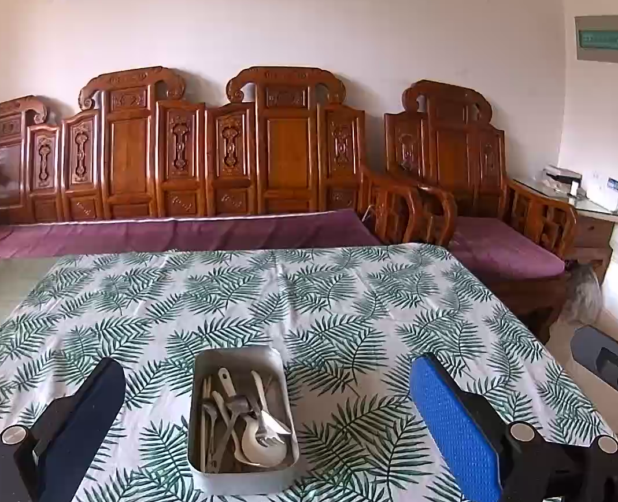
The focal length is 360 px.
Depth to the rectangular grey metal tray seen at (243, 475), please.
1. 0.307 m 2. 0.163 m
1
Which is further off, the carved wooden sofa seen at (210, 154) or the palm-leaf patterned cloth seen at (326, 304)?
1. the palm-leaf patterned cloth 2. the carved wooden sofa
2
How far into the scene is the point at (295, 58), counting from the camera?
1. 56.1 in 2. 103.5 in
1
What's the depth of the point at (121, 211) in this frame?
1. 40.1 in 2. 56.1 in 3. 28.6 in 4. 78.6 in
2
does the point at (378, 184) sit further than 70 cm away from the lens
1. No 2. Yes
2
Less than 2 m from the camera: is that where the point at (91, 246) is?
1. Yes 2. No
1
